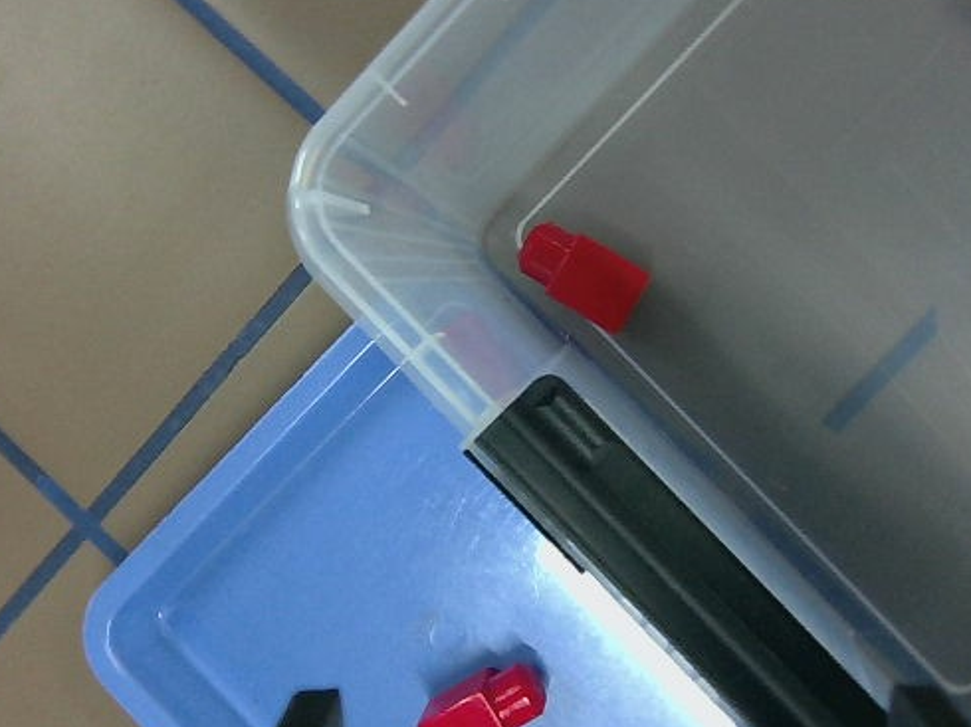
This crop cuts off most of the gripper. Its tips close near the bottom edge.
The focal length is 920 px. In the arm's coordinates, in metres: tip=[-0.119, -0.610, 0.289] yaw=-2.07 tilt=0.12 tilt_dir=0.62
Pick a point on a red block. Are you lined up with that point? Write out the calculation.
Red block: pixel (472, 722)
Going straight down, the gripper lands at: (632, 541)
Gap right in the picture ≈ -0.077 m
Gap up in the picture ≈ -0.122 m
Picture right, in the arm's axes = (cos(yaw), sin(yaw)) = (cos(-2.07), sin(-2.07)) = (-0.479, -0.878)
Picture up, in the arm's axes = (-sin(yaw), cos(yaw)) = (0.878, -0.479)
Move = gap right × picture right + gap up × picture up = -0.077 × (-0.479, -0.878) + (-0.122) × (0.878, -0.479) = (-0.070, 0.126) m
Target = tip + move = (-0.119, -0.610) + (-0.070, 0.126) = (-0.189, -0.484) m
Distance to move = √((-0.070)² + 0.126²) = 0.144 m
Lined up (within 0.02 m)? 0.144 ≥ 0.02, so no
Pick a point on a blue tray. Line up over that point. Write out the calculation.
Blue tray: pixel (343, 555)
Going straight down, the gripper lands at: (632, 541)
Gap right in the picture ≈ -0.148 m
Gap up in the picture ≈ -0.051 m
Picture right, in the arm's axes = (cos(yaw), sin(yaw)) = (cos(-2.07), sin(-2.07)) = (-0.479, -0.878)
Picture up, in the arm's axes = (-sin(yaw), cos(yaw)) = (0.878, -0.479)
Move = gap right × picture right + gap up × picture up = -0.148 × (-0.479, -0.878) + (-0.051) × (0.878, -0.479) = (0.026, 0.154) m
Target = tip + move = (-0.119, -0.610) + (0.026, 0.154) = (-0.093, -0.456) m
Distance to move = √(0.026² + 0.154²) = 0.156 m
Lined up before the move (within 0.02 m)? 0.156 ≥ 0.02, so no
